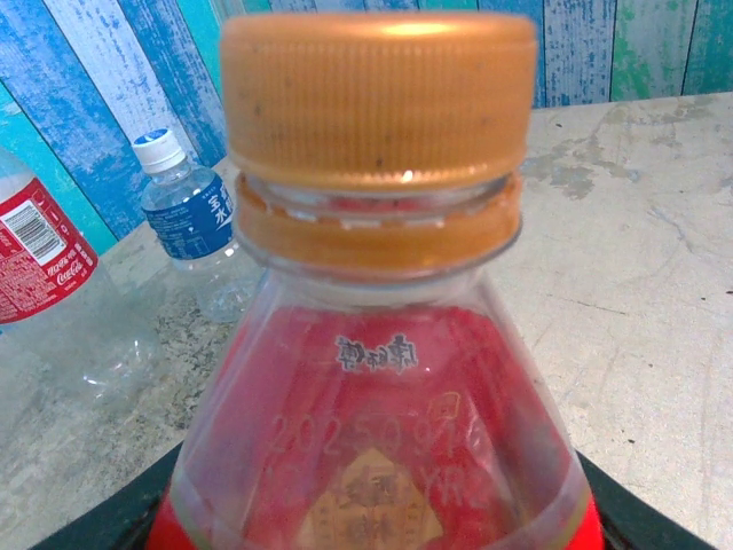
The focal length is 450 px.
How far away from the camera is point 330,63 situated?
3.6 centimetres

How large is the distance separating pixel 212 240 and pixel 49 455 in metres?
0.194

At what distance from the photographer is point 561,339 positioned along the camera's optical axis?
0.947ft

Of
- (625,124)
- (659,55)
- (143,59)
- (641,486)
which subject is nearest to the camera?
(641,486)

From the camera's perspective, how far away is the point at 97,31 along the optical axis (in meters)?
0.561

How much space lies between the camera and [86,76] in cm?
55.2

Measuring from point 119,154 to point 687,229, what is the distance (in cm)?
64.5

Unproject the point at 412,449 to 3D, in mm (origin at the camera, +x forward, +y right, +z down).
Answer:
(43, 4, 17)

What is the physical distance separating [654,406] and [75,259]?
0.350 metres

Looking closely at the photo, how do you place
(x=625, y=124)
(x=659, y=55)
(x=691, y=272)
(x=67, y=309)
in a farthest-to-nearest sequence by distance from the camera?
(x=659, y=55) > (x=625, y=124) > (x=691, y=272) > (x=67, y=309)

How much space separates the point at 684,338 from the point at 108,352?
406 millimetres

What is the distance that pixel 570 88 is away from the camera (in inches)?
23.88

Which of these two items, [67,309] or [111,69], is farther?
[111,69]

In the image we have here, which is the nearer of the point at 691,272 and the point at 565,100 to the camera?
the point at 691,272

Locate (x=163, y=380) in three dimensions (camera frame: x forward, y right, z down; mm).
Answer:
(351, -162, 83)

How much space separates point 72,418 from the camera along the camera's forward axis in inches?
13.50

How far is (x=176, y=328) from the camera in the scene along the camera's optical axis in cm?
40.2

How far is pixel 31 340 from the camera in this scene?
285 mm

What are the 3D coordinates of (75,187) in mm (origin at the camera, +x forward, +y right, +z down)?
(547, -363, -109)

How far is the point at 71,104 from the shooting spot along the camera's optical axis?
1.767 ft

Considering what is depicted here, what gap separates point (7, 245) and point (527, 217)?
37.8 cm

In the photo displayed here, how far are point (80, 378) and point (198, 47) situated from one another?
56.2cm
